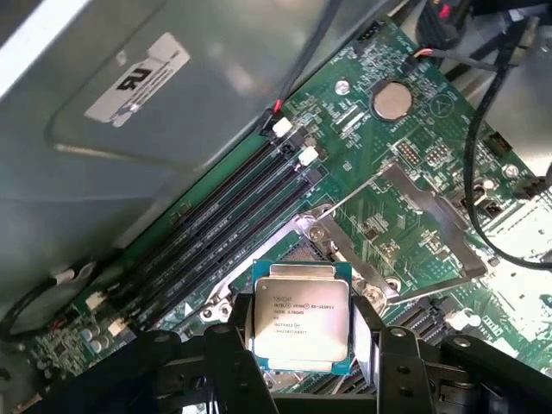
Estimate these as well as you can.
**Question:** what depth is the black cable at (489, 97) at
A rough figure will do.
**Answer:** ~6 in

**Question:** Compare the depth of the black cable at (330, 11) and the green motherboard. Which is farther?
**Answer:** the green motherboard

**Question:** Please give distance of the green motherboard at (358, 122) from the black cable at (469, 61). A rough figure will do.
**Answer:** ~2 in

